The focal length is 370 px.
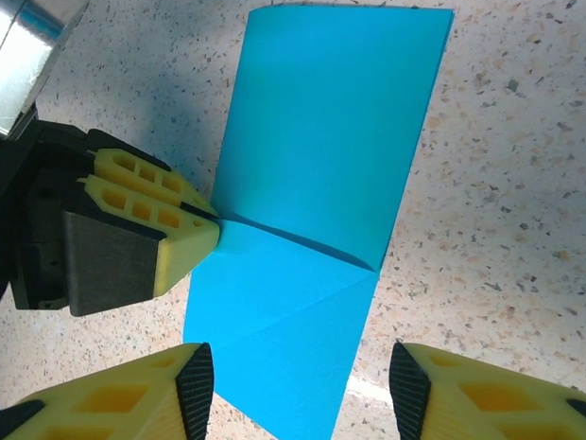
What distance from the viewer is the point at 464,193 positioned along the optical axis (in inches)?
5.19

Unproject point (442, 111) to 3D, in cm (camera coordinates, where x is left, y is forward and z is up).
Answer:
(-5.5, 13.6, 4.0)

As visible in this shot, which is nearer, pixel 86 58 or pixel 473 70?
pixel 473 70

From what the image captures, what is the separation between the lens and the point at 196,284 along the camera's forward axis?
208mm

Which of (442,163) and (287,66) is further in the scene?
(287,66)

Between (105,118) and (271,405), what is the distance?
0.21 m

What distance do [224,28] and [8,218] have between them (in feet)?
0.45

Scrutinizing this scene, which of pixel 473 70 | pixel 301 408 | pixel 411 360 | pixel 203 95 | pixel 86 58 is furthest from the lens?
pixel 86 58

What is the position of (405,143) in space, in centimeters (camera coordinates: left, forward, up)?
(-4.4, 14.4, 3.0)

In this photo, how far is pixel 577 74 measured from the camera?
0.375 ft

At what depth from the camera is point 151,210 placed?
0.508ft

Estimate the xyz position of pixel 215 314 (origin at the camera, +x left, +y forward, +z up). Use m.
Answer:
(0.042, 0.200, -0.051)

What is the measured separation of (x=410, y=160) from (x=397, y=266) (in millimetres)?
42

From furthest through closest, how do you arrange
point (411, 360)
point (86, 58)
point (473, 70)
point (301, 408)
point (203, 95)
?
point (86, 58)
point (203, 95)
point (301, 408)
point (473, 70)
point (411, 360)

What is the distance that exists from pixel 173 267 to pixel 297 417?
91 millimetres

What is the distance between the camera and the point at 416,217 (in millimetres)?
141

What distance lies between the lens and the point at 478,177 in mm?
129

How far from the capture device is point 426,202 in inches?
5.48

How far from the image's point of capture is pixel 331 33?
16.1 centimetres

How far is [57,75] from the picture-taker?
0.967ft

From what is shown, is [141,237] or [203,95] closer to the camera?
[141,237]

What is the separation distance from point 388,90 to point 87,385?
5.41 inches

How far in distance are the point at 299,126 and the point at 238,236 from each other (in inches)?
2.48
